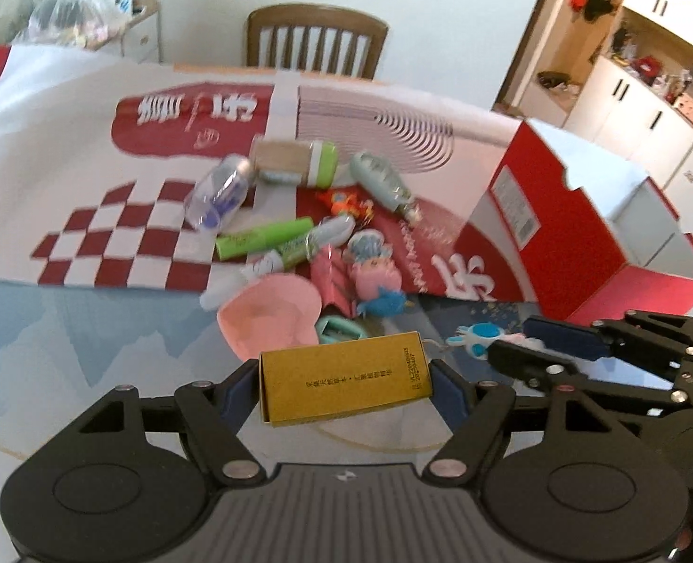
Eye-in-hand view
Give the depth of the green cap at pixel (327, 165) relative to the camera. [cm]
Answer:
31.4 cm
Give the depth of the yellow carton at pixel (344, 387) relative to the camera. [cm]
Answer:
13.2 cm
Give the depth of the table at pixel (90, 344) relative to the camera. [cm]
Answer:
20.4 cm
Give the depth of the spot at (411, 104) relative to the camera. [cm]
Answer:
50.9 cm
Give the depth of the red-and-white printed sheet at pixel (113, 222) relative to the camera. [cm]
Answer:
26.7 cm
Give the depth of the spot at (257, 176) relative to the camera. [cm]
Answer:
31.8 cm
